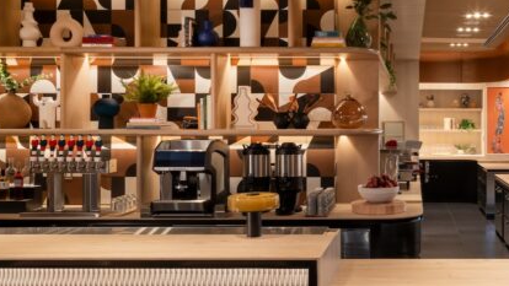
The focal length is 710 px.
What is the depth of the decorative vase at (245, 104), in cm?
549.6
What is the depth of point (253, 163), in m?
5.352
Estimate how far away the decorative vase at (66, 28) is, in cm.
545.7
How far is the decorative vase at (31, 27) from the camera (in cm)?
548.0
